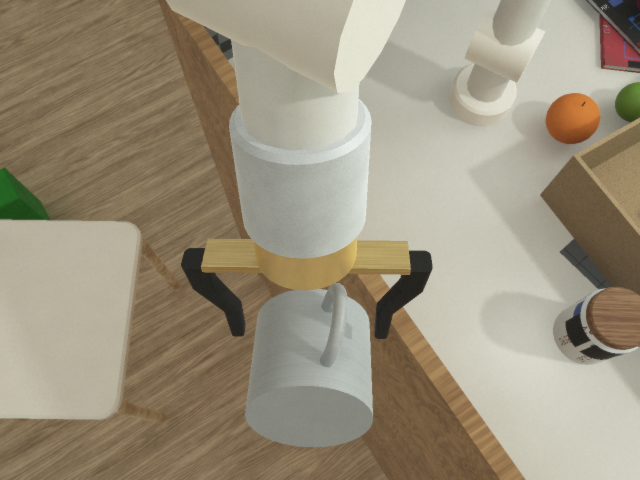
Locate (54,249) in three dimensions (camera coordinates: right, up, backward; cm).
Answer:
(-60.2, -2.2, -132.5)

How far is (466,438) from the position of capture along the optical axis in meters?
0.57

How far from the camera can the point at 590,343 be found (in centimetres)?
69.6

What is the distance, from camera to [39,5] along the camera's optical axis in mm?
2143

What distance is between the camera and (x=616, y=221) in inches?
28.89

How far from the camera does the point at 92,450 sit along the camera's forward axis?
1.61m

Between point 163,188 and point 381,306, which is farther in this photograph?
point 163,188

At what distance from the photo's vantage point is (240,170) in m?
0.28

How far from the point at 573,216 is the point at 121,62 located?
1.74 meters

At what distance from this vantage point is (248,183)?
0.28 m

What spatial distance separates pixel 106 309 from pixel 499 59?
3.117 feet

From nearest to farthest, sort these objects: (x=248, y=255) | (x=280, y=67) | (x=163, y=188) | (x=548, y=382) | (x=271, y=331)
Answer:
(x=280, y=67), (x=248, y=255), (x=271, y=331), (x=548, y=382), (x=163, y=188)

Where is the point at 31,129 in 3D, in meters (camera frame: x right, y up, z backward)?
(-0.968, 0.371, -1.961)

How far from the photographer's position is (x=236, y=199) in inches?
48.23

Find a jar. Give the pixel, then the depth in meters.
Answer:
(599,326), 0.676 meters

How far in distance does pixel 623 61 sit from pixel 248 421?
0.84 m

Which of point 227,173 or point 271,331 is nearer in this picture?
point 271,331

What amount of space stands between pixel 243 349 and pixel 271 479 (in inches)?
14.31
